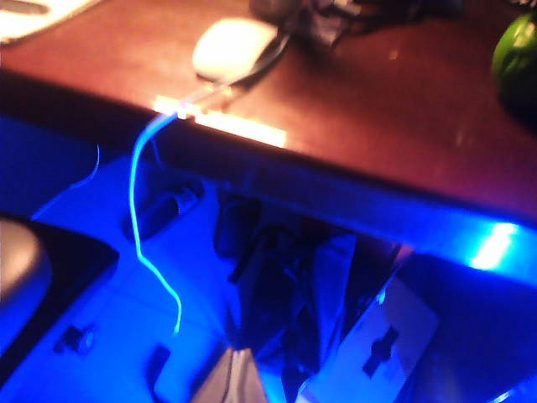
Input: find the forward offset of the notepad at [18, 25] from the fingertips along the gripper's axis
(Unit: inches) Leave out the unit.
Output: 13.8
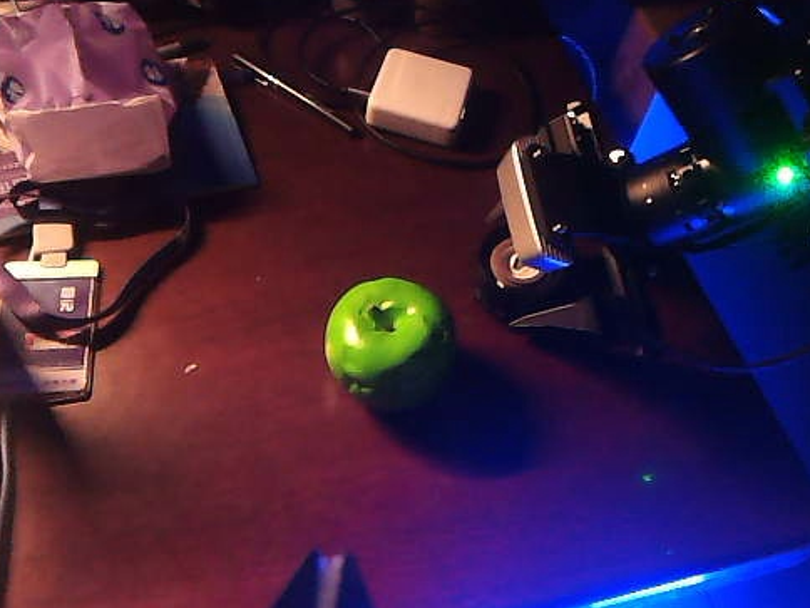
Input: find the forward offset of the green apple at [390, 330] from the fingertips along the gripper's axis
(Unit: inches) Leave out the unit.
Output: 12.1
